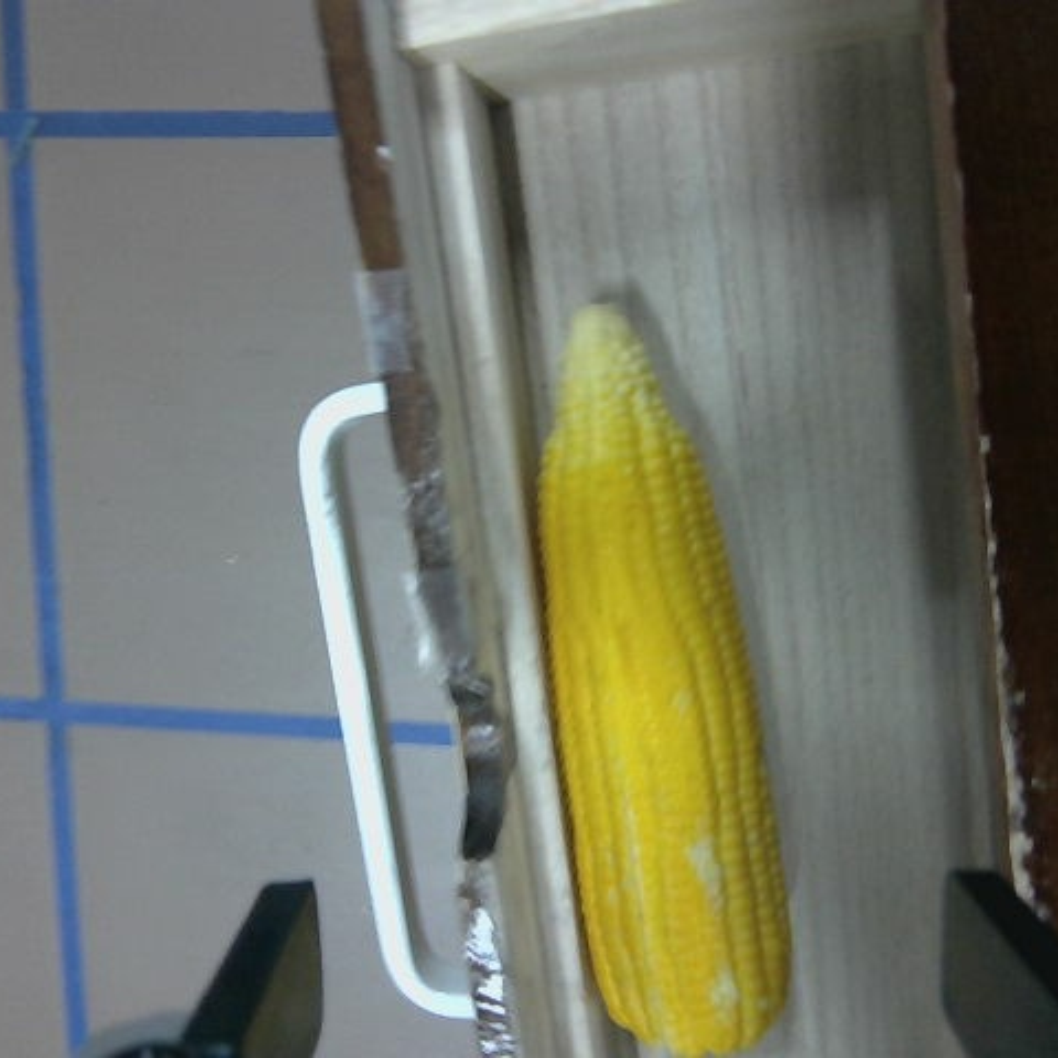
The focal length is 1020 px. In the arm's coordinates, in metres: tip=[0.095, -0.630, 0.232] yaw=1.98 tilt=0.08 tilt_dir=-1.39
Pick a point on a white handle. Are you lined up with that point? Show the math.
White handle: pixel (384, 854)
Spot straight below the gripper: (626, 752)
Gap right in the picture ≈ -0.063 m
Gap up in the picture ≈ -0.036 m
Picture right, in the arm's axes = (cos(yaw), sin(yaw)) = (cos(1.98), sin(1.98)) = (-0.398, 0.917)
Picture up, in the arm's axes = (-sin(yaw), cos(yaw)) = (-0.917, -0.398)
Move = gap right · picture right + gap up · picture up = -0.063 · (-0.398, 0.917) + (-0.036) · (-0.917, -0.398) = (0.058, -0.043) m
New position = tip + move = (0.095, -0.630) + (0.058, -0.043) = (0.153, -0.673) m
Distance to move = √(0.058² + (-0.043)²) = 0.072 m
Lined up (within 0.02 m)? 0.072 ≥ 0.02, so no
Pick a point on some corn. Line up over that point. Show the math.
Corn: pixel (673, 821)
Spot straight below the gripper: (626, 752)
Gap right in the picture ≈ 0.011 m
Gap up in the picture ≈ -0.016 m
Picture right, in the arm's axes = (cos(yaw), sin(yaw)) = (cos(1.98), sin(1.98)) = (-0.398, 0.917)
Picture up, in the arm's axes = (-sin(yaw), cos(yaw)) = (-0.917, -0.398)
Move = gap right · picture right + gap up · picture up = 0.011 · (-0.398, 0.917) + (-0.016) · (-0.917, -0.398) = (0.010, 0.016) m
New position = tip + move = (0.095, -0.630) + (0.010, 0.016) = (0.105, -0.614) m
Distance to move = √(0.010² + 0.016²) = 0.019 m
Already lined up (within 0.02 m)? 0.019 < 0.02, so yes
